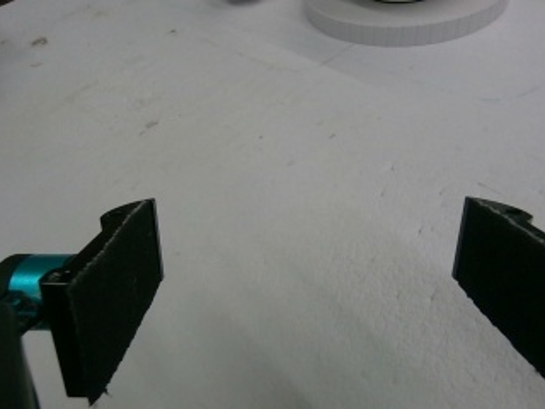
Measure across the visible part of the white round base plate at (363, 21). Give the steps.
True size ≈ 13.4 cm
Edges: (312, 23), (489, 23)
Size in pixels = 489 - 312 = 177 px
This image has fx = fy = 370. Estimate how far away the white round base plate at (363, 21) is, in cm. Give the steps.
Distance = focal length × true size / size in pixels = 370 × 13.4 / 177 = 28.0 cm
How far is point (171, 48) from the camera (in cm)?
32.7
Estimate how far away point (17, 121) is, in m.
0.29
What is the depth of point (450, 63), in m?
0.25
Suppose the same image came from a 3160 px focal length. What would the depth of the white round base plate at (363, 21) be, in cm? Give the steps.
Distance = focal length × true size / size in pixels = 3160 × 13.4 / 177 = 239.2 cm
